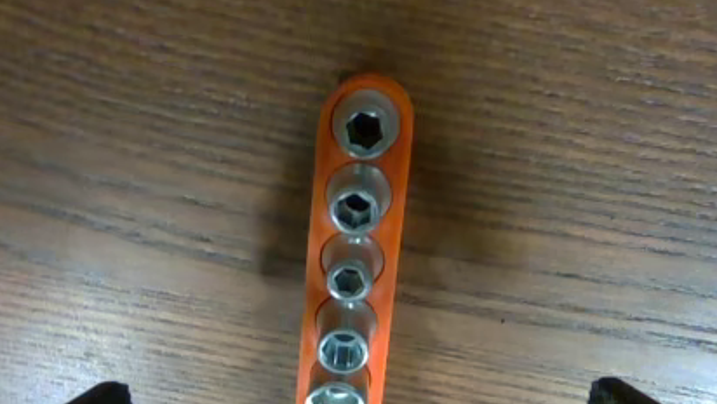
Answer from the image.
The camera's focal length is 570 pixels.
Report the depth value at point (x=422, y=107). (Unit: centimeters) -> 10.4 cm
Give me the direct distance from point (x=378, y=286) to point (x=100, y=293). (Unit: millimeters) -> 63 mm
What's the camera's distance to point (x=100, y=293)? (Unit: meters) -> 0.122 m
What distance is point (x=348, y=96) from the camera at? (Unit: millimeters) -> 91 mm
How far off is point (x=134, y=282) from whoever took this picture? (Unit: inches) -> 4.7 in
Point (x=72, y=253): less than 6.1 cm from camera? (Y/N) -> N
